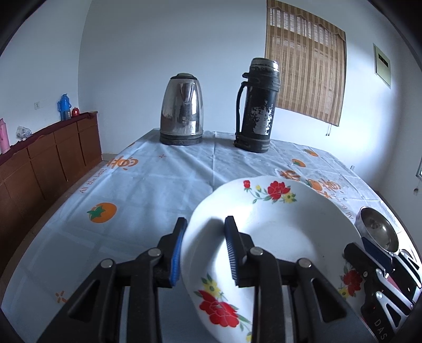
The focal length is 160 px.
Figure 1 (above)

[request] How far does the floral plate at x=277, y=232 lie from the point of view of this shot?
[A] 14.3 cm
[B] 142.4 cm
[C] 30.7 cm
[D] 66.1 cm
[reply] A
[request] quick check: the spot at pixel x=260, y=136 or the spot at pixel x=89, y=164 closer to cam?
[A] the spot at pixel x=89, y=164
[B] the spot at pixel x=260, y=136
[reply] B
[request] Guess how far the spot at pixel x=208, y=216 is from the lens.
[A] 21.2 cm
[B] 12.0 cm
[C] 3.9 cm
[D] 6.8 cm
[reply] B
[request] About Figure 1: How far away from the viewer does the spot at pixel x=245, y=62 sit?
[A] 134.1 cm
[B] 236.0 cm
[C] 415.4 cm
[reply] A
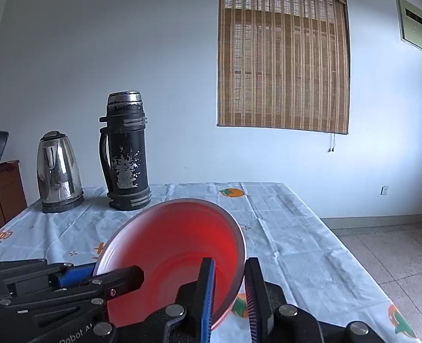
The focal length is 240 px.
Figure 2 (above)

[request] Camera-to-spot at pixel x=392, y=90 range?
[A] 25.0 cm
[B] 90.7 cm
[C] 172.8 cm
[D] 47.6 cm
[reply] C
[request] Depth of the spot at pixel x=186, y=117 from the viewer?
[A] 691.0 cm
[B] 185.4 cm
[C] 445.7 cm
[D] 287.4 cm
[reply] B
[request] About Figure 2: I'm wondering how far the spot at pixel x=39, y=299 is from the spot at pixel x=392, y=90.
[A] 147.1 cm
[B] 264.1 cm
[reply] B
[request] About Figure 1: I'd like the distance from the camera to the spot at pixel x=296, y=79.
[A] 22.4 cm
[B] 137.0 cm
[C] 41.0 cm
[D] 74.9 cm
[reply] B
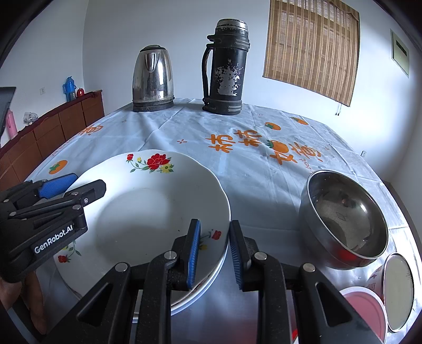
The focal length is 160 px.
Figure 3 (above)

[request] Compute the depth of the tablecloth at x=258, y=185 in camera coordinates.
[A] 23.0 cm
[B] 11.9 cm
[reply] A
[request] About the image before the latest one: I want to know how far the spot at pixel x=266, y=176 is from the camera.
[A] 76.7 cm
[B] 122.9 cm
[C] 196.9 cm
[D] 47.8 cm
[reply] C
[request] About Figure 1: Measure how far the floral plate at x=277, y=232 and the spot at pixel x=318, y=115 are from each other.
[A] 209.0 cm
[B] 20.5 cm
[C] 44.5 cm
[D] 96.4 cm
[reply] A
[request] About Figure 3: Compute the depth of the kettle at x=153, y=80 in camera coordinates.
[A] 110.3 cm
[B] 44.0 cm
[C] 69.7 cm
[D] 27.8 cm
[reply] B
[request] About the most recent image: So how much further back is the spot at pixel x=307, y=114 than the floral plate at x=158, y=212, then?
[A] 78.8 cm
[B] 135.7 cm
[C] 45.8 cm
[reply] B
